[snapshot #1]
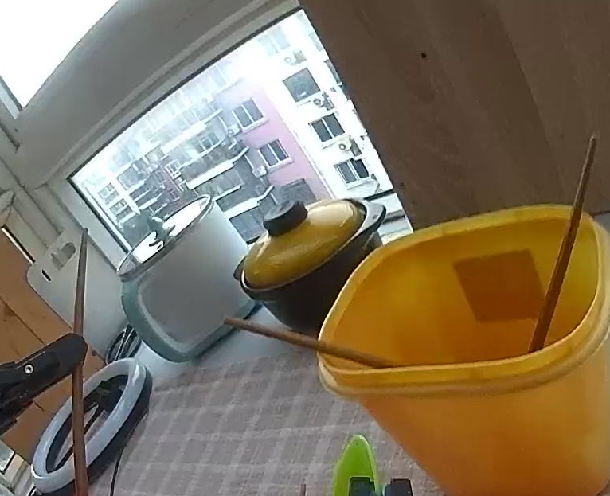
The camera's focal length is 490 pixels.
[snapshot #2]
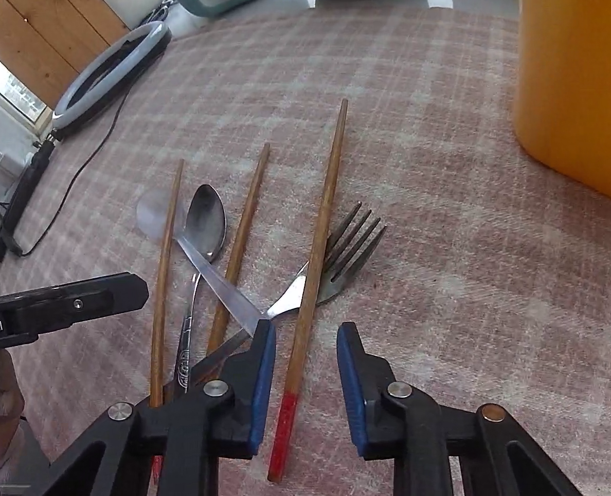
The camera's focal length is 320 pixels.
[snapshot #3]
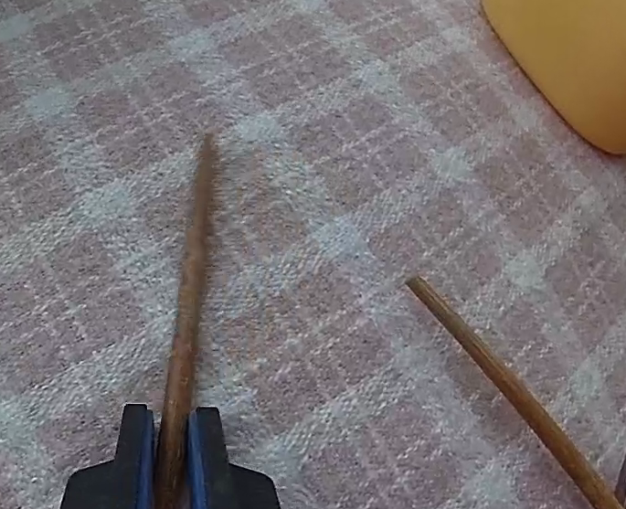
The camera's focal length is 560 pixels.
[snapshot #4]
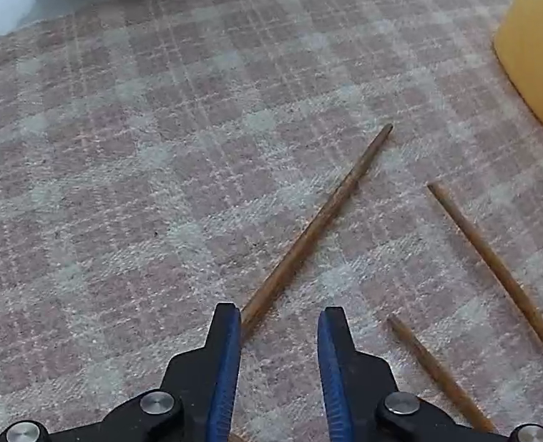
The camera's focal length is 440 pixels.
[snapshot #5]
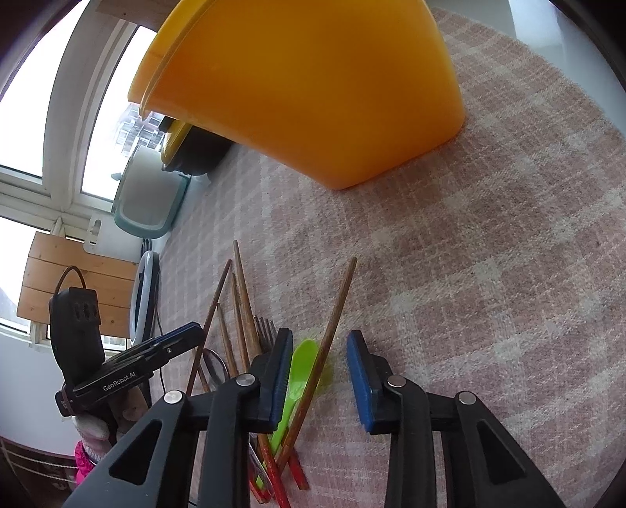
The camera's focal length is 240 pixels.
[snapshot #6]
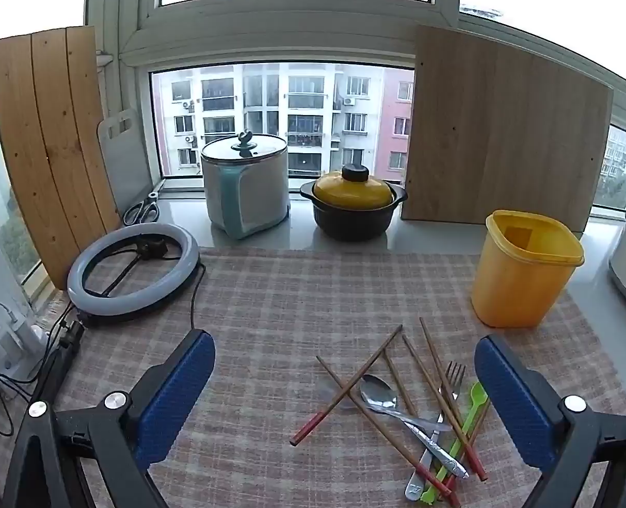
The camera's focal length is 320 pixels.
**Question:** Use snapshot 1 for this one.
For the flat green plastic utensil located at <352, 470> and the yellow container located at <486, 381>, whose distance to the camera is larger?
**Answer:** Looks like the yellow container.

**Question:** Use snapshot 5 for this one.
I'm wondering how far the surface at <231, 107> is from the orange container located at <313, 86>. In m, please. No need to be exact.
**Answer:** About 0.03 m, straight-line.

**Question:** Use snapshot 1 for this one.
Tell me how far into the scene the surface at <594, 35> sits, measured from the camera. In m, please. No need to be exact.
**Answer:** Around 0.36 m.

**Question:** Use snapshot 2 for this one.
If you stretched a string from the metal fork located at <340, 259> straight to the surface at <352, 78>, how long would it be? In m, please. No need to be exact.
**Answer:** They're about 0.14 m apart.

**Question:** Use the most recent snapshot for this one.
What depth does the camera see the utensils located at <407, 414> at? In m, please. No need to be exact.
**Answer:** It's about 0.31 m away.

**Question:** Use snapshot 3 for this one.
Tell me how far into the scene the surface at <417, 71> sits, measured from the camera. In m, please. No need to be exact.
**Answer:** It's about 0.19 m away.

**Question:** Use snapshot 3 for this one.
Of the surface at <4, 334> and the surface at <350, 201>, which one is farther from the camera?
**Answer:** The surface at <350, 201> is deeper.

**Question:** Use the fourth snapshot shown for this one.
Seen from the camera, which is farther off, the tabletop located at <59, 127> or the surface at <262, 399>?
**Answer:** I think the tabletop located at <59, 127>.

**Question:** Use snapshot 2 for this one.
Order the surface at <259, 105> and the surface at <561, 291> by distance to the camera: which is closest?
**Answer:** The surface at <561, 291>, by the look of it.

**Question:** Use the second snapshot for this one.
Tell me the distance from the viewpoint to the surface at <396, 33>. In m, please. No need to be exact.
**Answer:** Approximately 0.22 m.

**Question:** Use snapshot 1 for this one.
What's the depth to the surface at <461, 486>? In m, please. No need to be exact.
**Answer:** The camera is 0.25 m from the surface at <461, 486>.

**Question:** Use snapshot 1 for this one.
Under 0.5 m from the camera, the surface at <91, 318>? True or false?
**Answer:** False.

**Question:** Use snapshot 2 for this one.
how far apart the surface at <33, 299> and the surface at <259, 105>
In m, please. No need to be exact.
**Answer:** It comes to 0.20 m.

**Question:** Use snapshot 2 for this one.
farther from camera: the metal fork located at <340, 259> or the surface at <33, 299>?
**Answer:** the metal fork located at <340, 259>

